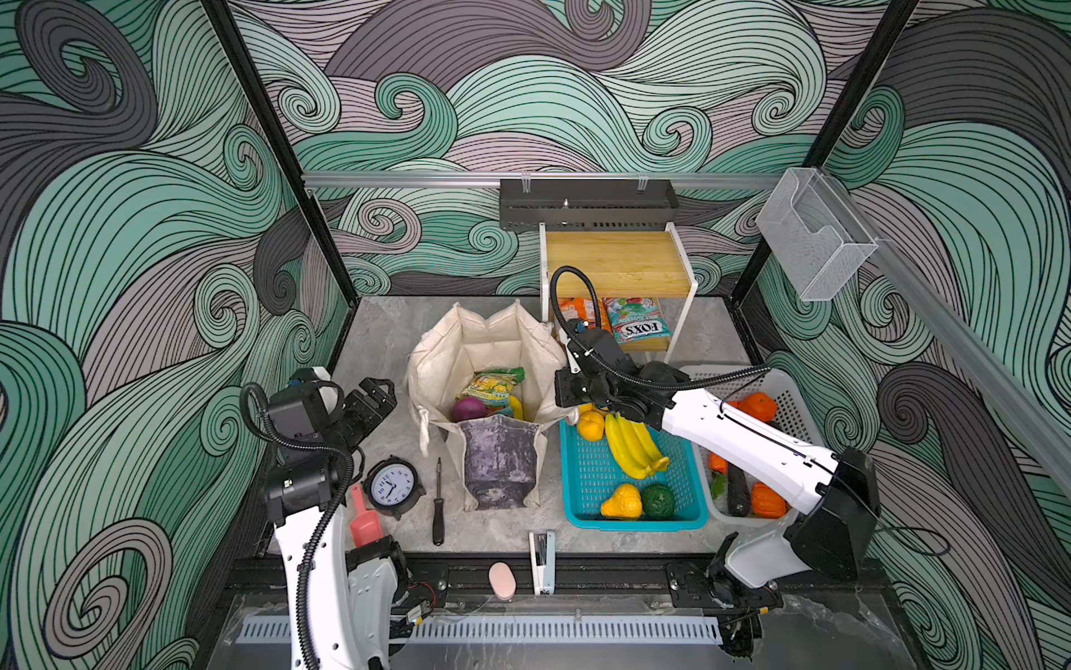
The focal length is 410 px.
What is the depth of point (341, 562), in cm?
44.7
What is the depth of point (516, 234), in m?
1.121
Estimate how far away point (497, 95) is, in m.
0.845
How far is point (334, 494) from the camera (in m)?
0.459
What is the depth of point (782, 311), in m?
1.072
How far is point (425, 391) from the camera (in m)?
0.812
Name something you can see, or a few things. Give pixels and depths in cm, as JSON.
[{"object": "white slotted cable duct", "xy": [524, 629], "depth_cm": 71.5}, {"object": "pink eraser", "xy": [501, 578], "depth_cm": 74.3}, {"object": "black base rail", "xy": [450, 582], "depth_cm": 75.9}, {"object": "white stapler", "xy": [543, 545], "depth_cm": 77.3}, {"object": "green avocado", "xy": [657, 501], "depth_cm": 79.8}, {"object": "black handled screwdriver", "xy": [439, 507], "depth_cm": 83.6}]
